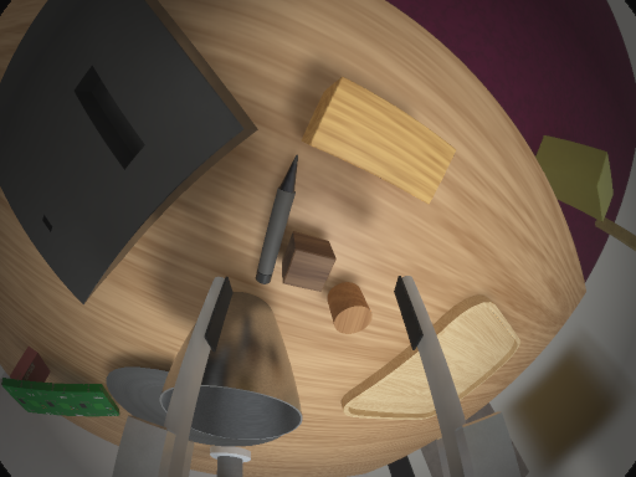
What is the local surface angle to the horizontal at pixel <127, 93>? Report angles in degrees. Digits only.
0
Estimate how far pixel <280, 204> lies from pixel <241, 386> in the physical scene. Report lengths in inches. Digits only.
3.9
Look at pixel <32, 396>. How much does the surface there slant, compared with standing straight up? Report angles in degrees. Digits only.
64
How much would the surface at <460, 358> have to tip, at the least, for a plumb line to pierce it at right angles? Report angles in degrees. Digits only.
0
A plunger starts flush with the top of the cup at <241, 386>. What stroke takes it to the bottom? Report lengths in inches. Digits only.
3.4
